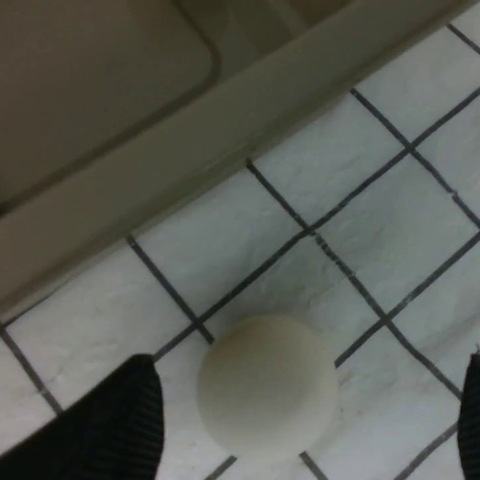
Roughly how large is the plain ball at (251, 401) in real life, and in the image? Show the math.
True size ≈ 4.2 cm
Edge pixels: (210, 434), (325, 345)
Size in the image = √((325 − 210)² + (434 − 345)²) = 145 px
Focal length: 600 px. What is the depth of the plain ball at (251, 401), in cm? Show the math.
Distance from the camera = focal length × true size ÷ size in the image = 600 × 4.2 ÷ 145 = 17.4 cm
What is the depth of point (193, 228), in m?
0.20
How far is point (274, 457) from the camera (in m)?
0.16
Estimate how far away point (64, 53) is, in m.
0.22
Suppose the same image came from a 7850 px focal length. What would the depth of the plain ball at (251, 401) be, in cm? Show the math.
Distance from the camera = focal length × true size ÷ size in the image = 7850 × 4.2 ÷ 145 = 227.4 cm
